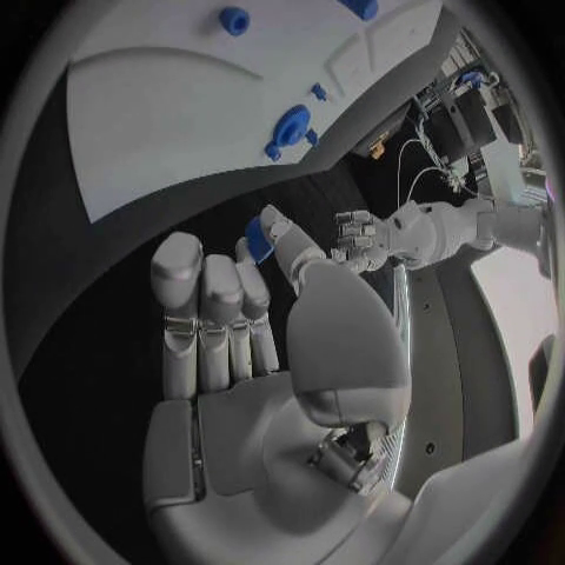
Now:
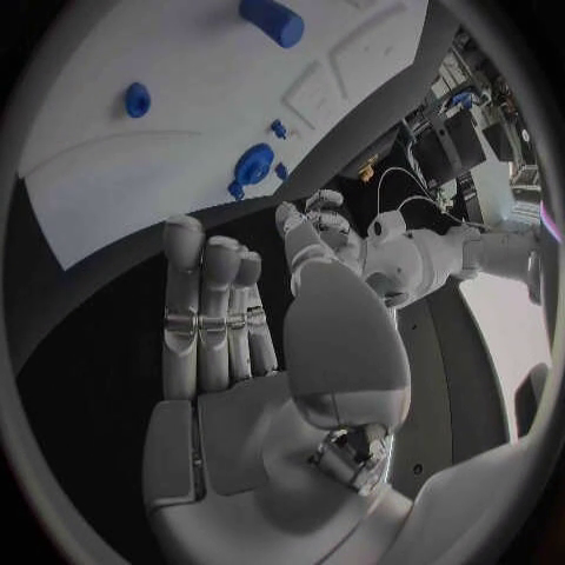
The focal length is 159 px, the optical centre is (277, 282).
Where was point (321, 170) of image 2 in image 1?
[341, 142]
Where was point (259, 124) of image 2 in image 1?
[303, 85]
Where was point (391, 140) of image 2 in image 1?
[402, 117]
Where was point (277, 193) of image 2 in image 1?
[304, 161]
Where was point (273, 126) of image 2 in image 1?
[314, 89]
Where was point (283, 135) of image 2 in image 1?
[323, 97]
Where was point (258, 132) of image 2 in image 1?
[300, 93]
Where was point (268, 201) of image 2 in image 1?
[292, 172]
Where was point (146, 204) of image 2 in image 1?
[190, 153]
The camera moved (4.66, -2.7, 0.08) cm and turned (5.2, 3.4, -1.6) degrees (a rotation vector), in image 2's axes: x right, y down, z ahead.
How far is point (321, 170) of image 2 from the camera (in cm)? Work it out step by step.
Match in image 1: (341, 142)
Lens distortion: too large to triangulate
Depth by eye ≈ 45.9 cm
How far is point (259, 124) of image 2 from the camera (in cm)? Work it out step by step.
Match in image 1: (303, 85)
Lens distortion: too large to triangulate
Depth by eye ≈ 14.4 cm
